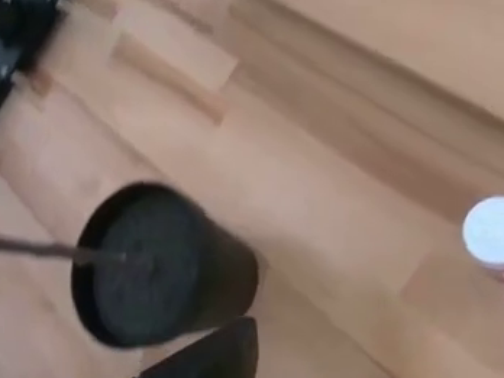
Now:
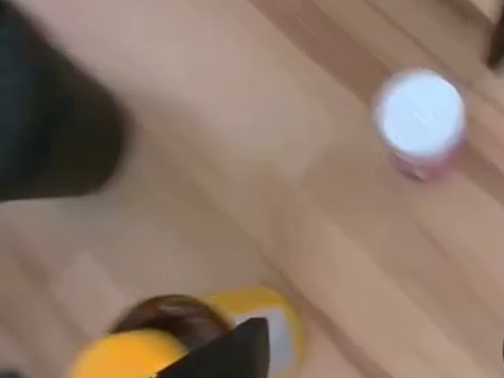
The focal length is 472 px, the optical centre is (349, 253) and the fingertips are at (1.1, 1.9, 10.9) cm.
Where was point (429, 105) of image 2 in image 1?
out of view
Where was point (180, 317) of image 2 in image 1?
out of view
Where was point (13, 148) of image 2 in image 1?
[183, 298]
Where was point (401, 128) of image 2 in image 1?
[482, 245]
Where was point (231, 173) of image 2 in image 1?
[341, 293]
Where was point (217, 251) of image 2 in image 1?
[336, 363]
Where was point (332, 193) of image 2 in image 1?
[430, 301]
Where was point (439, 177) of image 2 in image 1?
out of view
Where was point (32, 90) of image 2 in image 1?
[198, 254]
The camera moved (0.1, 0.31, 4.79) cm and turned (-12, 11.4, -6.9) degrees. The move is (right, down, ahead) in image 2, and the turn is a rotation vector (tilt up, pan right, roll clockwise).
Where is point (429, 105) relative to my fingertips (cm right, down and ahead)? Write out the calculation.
In image 1: out of view, so can't triangulate
Estimated depth ≈ 21.3 cm
Right of the camera = (x − centre x) × depth ÷ focal length = (429 − 349) × 21.3 ÷ 472 = 3.6 cm
Down from the camera = (y − centre y) × depth ÷ focal length = (105 − 253) × 21.3 ÷ 472 = -6.7 cm
From the fingertips = (right, down, depth) − fingertips = (3.6, -6.7, 21.3) − (1.1, 1.9, 10.9) = (2.5, -8.6, 10.4) cm
Would closing now pinch that exact spot? no
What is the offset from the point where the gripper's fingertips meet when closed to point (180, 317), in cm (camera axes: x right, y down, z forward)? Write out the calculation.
In image 1: out of view, so can't triangulate
Estimated depth ≈ 20.1 cm
Right of the camera = (x − centre x) × depth ÷ focal length = (180 − 349) × 20.1 ÷ 472 = -7.2 cm
Down from the camera = (y − centre y) × depth ÷ focal length = (317 − 253) × 20.1 ÷ 472 = 2.7 cm
From the fingertips = (right, down, depth) − fingertips = (-7.2, 2.7, 20.1) − (1.1, 1.9, 10.9) = (-8.3, 0.8, 9.2) cm
Would closing now pinch that exact spot? no
